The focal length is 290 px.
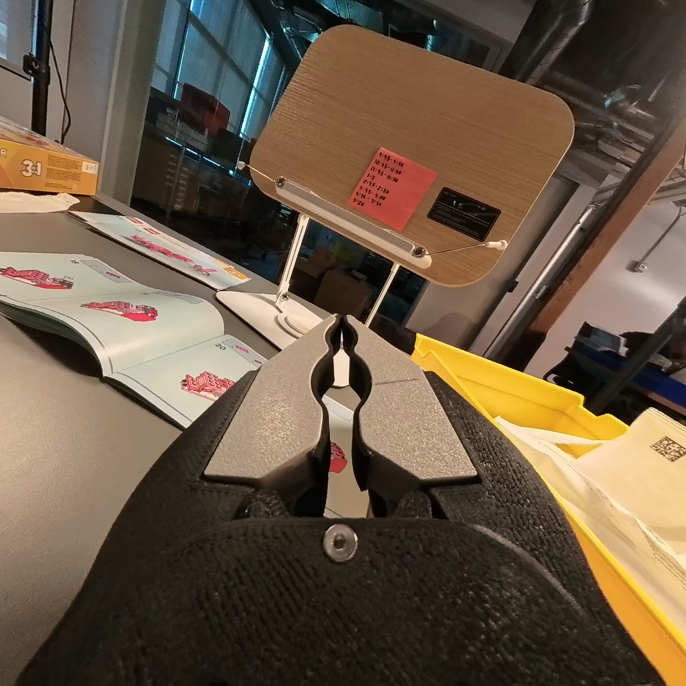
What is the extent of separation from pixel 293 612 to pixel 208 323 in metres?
0.282

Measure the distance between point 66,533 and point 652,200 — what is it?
4.642 meters

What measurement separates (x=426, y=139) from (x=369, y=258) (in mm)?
3984

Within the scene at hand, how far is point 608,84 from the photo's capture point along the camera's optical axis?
2395 millimetres

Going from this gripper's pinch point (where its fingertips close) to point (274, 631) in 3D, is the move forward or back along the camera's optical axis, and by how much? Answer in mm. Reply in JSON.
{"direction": "back", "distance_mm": 112}

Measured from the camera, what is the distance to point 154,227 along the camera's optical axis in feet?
1.775

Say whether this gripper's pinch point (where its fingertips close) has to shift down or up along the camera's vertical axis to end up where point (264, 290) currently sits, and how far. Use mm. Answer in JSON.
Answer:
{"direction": "up", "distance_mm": 79}

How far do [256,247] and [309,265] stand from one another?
5.120ft

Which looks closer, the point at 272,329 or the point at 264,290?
the point at 272,329

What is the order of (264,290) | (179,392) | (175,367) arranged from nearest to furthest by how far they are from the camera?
(179,392)
(175,367)
(264,290)

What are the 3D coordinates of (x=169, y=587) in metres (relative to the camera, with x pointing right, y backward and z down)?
(-0.027, -0.045, 0.038)

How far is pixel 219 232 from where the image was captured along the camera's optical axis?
3.841 meters

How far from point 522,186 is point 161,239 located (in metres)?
0.524

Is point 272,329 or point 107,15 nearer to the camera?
point 272,329

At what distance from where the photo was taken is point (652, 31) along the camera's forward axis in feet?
6.885

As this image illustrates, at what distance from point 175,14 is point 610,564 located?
493.6 cm

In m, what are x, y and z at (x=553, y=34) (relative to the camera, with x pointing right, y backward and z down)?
(1.475, -2.012, -2.154)

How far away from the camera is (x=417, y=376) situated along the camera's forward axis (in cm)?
9.4

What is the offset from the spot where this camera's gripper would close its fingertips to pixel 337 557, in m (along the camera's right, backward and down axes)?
(-0.001, 0.101, 0.053)

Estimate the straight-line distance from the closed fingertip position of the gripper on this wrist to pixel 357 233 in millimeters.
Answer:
219

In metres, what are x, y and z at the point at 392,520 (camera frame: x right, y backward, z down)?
(0.009, -0.053, 0.033)

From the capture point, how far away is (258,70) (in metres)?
4.425

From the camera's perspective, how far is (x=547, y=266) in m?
3.615

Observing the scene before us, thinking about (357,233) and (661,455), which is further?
(357,233)

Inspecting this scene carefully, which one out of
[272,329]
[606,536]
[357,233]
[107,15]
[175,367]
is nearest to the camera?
[606,536]

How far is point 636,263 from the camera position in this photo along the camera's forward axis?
12.692 ft

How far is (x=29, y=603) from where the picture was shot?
0.323ft
